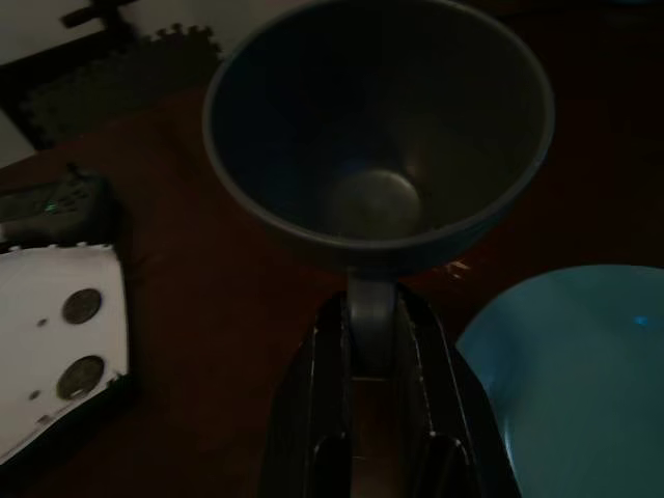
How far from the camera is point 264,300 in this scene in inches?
11.52

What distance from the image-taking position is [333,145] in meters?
0.154

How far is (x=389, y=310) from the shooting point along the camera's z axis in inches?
3.87

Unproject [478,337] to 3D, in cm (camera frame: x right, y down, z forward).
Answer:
(7.7, 4.9, 23.1)

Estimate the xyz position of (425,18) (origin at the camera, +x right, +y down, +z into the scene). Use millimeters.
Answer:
(25, -65, 121)

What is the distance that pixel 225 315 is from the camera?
0.947 ft

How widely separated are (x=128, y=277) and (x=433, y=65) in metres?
0.284

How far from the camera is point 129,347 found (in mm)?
276

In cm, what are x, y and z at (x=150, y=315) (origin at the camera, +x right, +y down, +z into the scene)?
(-13.1, 4.8, 29.8)

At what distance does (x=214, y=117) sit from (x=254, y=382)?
7.34 inches

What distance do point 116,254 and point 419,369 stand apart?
0.301 meters

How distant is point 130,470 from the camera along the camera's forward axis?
0.229 meters

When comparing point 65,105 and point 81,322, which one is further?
point 65,105

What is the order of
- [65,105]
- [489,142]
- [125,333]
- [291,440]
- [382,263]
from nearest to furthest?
[291,440] < [382,263] < [489,142] < [125,333] < [65,105]

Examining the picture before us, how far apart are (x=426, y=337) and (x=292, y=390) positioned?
0.093ft

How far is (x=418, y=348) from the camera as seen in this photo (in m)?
0.082

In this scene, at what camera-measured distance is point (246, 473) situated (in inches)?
8.63

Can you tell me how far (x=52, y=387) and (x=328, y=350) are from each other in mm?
255

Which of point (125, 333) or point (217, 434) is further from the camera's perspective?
point (125, 333)

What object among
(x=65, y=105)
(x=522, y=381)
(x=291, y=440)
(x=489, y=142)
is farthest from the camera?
(x=65, y=105)

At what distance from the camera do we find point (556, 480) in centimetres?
19.3

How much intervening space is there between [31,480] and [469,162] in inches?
10.91

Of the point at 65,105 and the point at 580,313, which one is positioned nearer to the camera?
the point at 580,313
